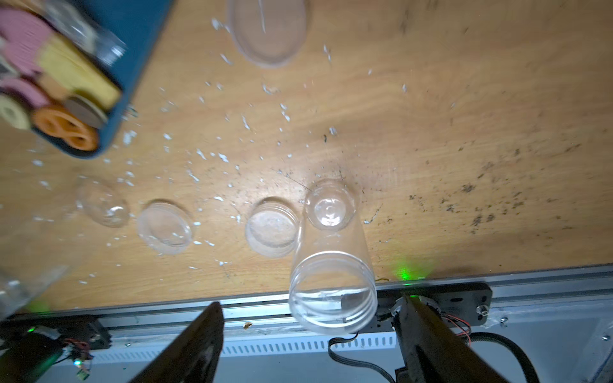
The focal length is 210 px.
1. How much higher or lower than the tool line is the blue tray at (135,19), as seen by the wrist camera?
12.8 centimetres up.
2. Let me know the depth of the blue tray.
About 18.5 centimetres.
3. left or right of the jaws: the blue tray
Left.
